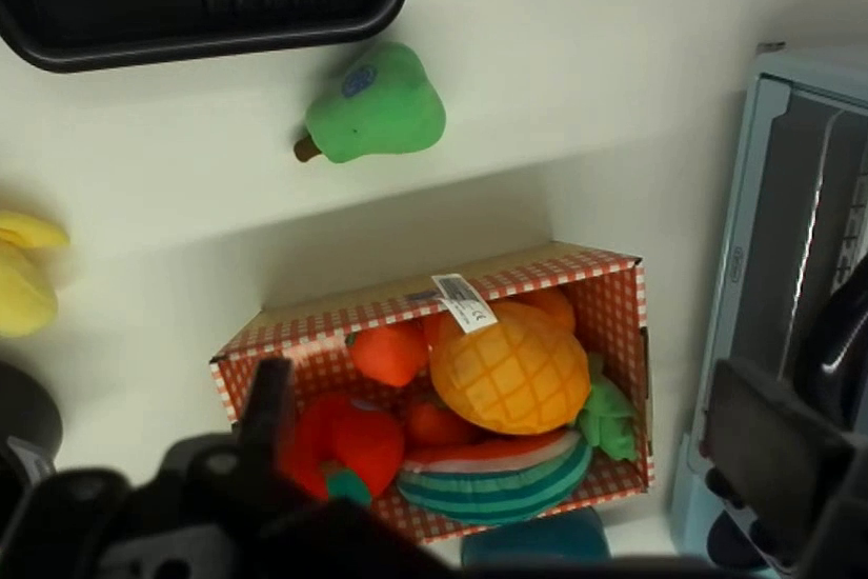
Q1. Would pushing the pineapple plushie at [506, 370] to the left, as seen from the camera, move it toward the red toy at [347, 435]? Answer in JSON.
A1. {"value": "yes"}

Q2. If paper is unrolled rightward across the image from beyond both, which of the pineapple plushie or the red toy vanishes under it first? Answer in JSON.
A2. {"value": "the red toy"}

